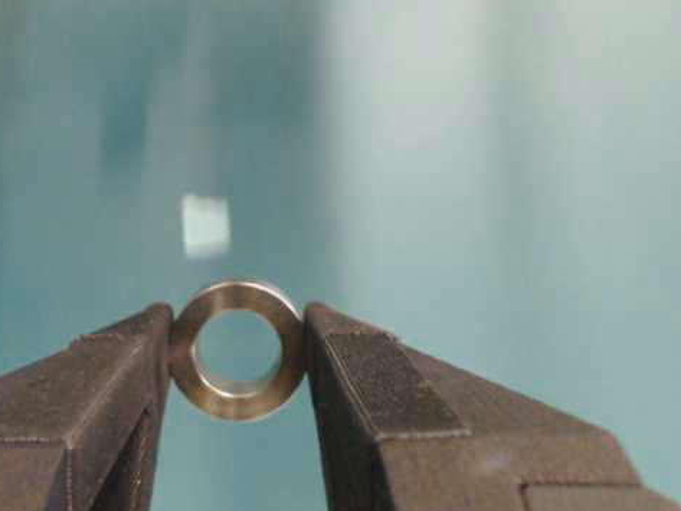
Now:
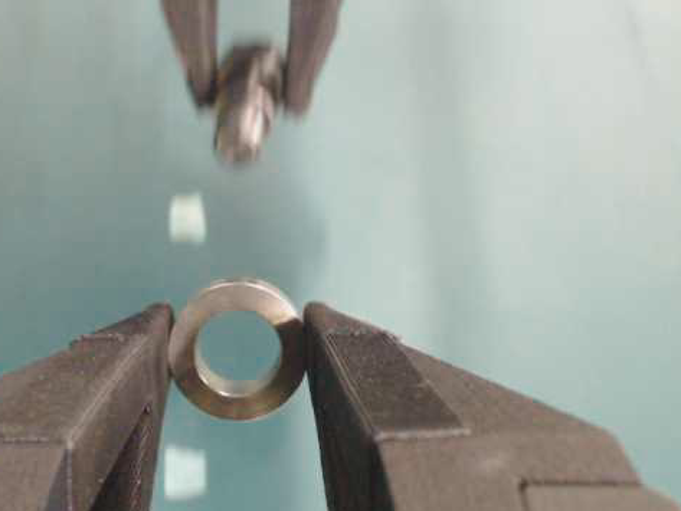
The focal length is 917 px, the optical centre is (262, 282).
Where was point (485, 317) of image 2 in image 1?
[563, 56]
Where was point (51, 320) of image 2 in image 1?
[61, 87]
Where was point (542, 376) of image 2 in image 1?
[627, 122]
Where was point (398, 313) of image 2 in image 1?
[460, 56]
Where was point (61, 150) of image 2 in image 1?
out of view
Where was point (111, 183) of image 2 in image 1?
out of view
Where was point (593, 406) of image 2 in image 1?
out of view
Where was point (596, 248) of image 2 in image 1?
out of view
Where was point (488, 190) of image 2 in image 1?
out of view
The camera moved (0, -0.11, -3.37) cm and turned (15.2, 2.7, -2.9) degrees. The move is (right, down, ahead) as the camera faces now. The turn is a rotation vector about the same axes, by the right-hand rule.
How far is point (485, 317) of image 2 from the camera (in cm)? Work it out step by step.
Same point in image 1: (563, 56)
Lens distortion: small
Corrected for the turn = (563, 56) rotated by (-15.2, -2.7, 2.9) degrees = (513, 319)
Disparity in x = 513 - 485 = 28 px
Pixels from centre = 513 - 262 = 251 px
Depth = (focal length × move right - pixels from centre × move ahead) / disparity = (917 × 0 - 251 × (-3.37)) / 28 = (0 - (-845.87)) / 28 = 845.87 / 28 = 30.2 cm
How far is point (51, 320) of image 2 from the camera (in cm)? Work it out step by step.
Same point in image 1: (61, 87)
Lens distortion: small
Corrected for the turn = (61, 87) rotated by (-15.2, -2.7, 2.9) degrees = (24, 321)
Disparity in x = 24 - 51 = -27 px
Pixels from centre = 24 - 262 = -238 px
Depth = (focal length × move right - pixels from centre × move ahead) / disparity = (917 × 0 - (-238) × (-3.37)) / (-27) = (0 - 802.06) / (-27) = -802.06 / (-27) = 29.7 cm
